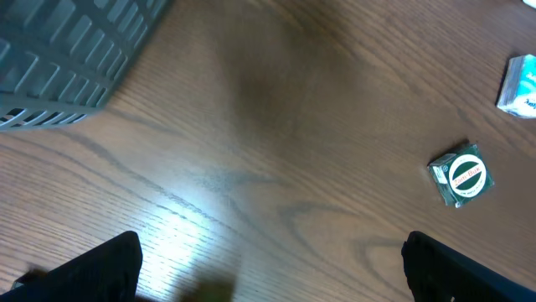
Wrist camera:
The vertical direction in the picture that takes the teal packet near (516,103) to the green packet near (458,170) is down.
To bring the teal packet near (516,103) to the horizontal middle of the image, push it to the left.
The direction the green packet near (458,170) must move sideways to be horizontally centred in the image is left.
